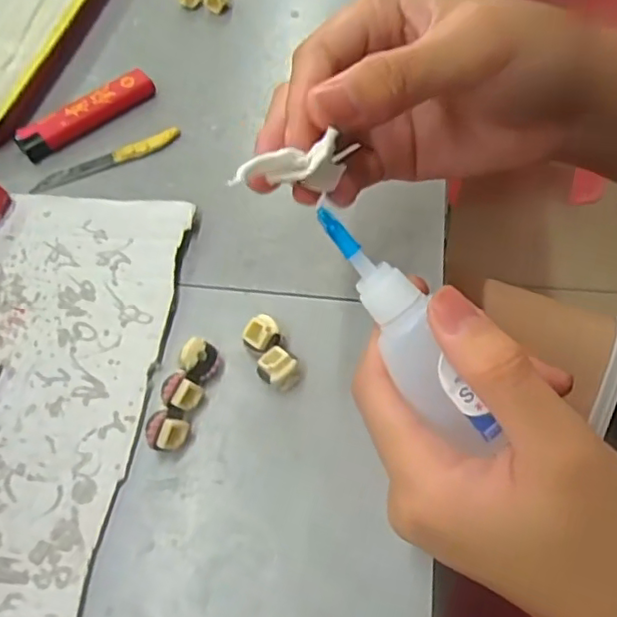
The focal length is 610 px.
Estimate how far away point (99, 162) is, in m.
0.32
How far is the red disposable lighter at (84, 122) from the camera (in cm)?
33.1
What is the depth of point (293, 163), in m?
0.18
